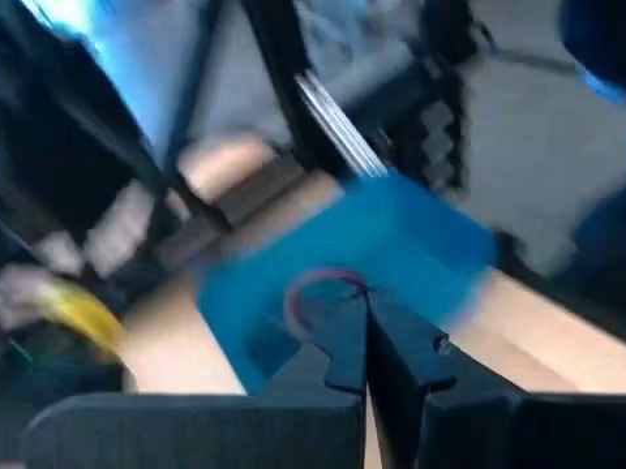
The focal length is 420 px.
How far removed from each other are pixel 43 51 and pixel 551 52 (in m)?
2.224

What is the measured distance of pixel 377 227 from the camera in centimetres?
37.2

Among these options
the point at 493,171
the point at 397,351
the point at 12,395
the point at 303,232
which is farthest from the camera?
the point at 493,171

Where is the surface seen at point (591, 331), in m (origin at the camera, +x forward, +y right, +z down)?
(0.271, 0.185, 0.065)

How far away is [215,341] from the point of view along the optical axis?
13.40 inches

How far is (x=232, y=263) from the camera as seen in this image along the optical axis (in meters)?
0.323

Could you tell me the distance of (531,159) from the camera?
4.841 ft

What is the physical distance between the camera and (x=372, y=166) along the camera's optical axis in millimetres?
371

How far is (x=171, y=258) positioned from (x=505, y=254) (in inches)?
11.66

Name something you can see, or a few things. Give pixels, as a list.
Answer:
- dark rubber band (322, 289)

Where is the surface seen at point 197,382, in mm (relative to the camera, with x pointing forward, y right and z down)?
(320, -87, 112)

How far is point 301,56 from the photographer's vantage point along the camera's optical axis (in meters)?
0.378

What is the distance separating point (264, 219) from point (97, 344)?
0.851 ft

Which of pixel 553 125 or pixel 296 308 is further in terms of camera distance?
pixel 553 125

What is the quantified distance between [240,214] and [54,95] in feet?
0.895

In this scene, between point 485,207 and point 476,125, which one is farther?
point 476,125

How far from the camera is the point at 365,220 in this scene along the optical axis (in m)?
0.369

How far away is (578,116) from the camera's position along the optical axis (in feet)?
5.123
